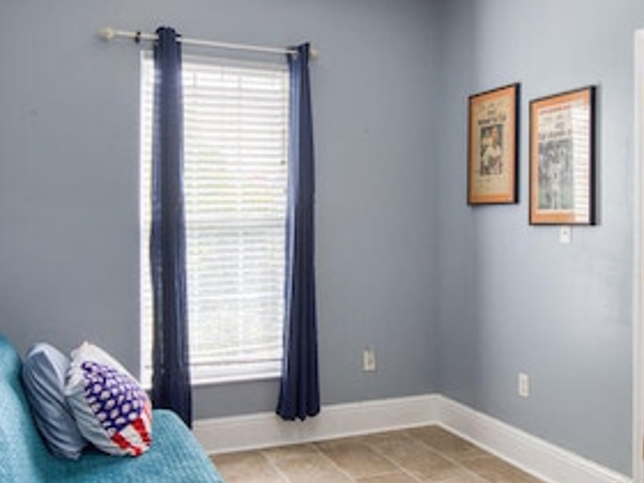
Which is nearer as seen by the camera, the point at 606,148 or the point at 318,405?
the point at 606,148

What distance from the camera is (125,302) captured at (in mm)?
3633

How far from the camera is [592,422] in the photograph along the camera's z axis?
316 cm

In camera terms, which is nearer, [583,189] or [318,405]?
[583,189]

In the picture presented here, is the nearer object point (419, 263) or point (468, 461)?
point (468, 461)

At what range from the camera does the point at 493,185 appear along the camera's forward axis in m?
3.84

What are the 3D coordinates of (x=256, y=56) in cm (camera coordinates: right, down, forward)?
(-38, -109, 388)

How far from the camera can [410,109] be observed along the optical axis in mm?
4284

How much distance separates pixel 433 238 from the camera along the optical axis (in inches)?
173

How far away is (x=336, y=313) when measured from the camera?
4.13 meters

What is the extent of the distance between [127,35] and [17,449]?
2.32 m

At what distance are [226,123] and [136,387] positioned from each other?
1.66 m

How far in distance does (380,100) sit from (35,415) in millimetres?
2683

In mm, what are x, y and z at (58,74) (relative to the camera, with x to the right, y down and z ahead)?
(-1385, -882, 3494)

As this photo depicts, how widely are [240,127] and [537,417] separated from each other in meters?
2.30

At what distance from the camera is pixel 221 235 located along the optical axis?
3.85m

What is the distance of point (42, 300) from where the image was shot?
3482mm

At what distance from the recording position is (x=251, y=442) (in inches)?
154

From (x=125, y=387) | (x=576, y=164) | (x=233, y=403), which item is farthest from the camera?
(x=233, y=403)

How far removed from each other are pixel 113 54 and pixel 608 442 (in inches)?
125

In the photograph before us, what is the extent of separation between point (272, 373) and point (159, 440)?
122 centimetres

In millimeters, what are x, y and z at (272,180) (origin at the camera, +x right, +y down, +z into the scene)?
(-292, -367, 3951)

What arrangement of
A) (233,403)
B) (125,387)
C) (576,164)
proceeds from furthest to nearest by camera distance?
(233,403), (576,164), (125,387)
